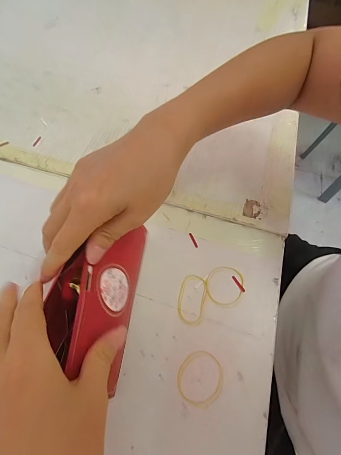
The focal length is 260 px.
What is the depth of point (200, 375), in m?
0.231
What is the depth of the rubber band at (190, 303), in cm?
26.5
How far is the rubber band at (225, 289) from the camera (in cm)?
27.2
